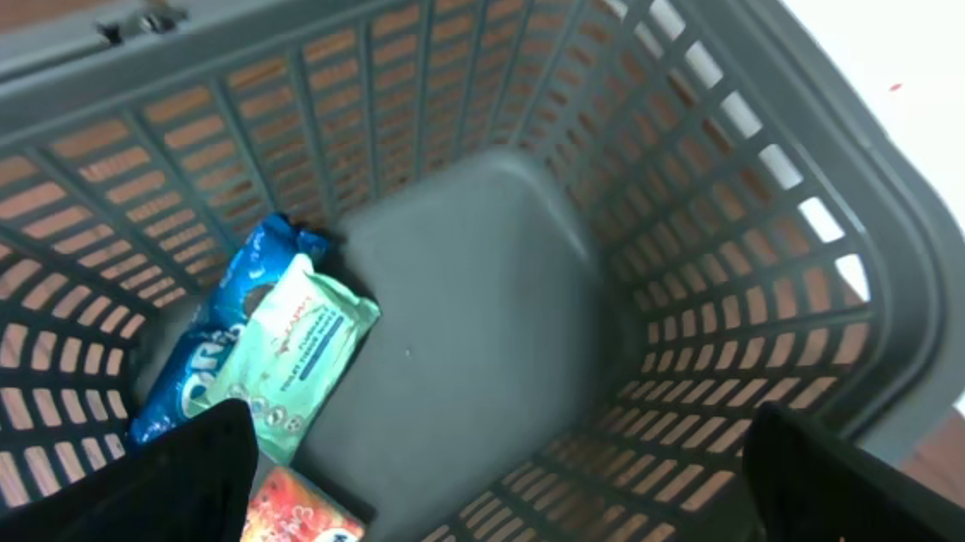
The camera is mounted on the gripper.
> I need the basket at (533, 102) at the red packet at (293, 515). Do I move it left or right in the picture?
left
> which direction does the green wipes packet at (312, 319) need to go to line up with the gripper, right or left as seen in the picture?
right
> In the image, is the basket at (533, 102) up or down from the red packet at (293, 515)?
up
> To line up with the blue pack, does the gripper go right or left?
left
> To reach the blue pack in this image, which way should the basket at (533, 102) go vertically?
down
